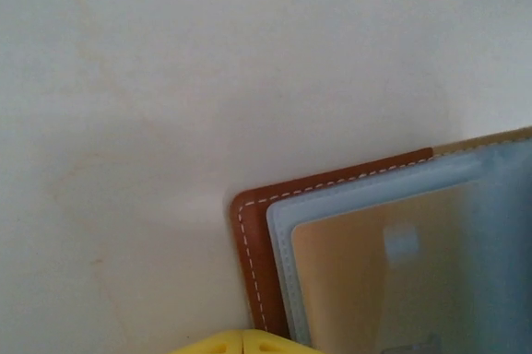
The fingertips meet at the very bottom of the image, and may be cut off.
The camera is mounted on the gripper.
To grasp the tan credit card, the jaws have to slide right.
The brown cover seen at (250, 206) is located 3.7 centimeters from the end effector's fingertips.
The up/down offset of the tan credit card from the tool axis, in the gripper's own frame, is 1.6 centimeters up.
